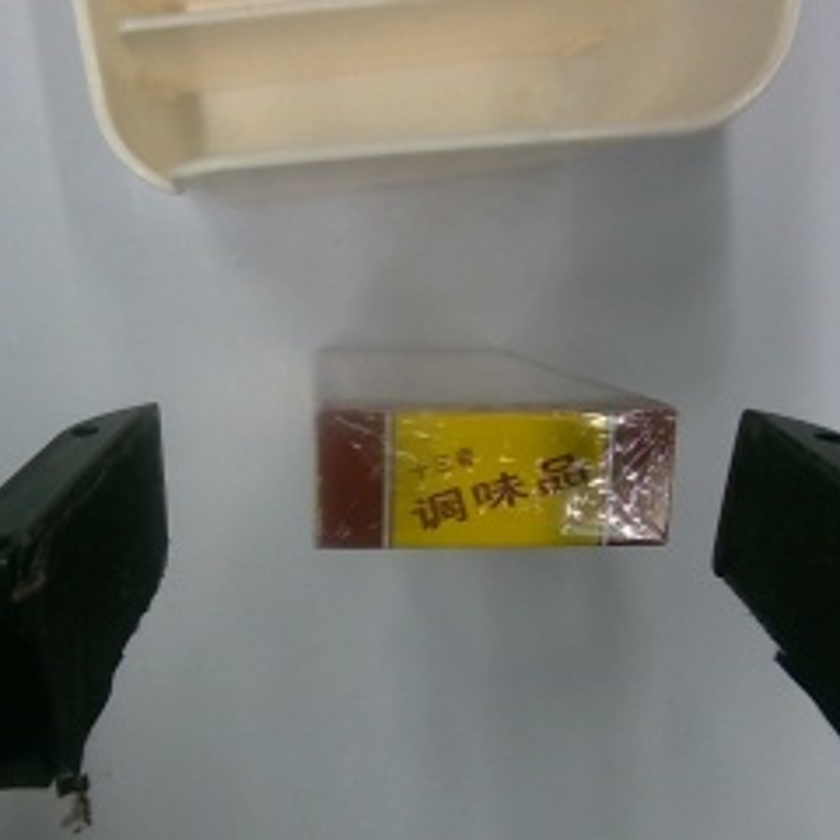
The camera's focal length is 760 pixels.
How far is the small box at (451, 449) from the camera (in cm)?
12.3
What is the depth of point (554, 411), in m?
0.12
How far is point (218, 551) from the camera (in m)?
0.25
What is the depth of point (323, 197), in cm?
23.2
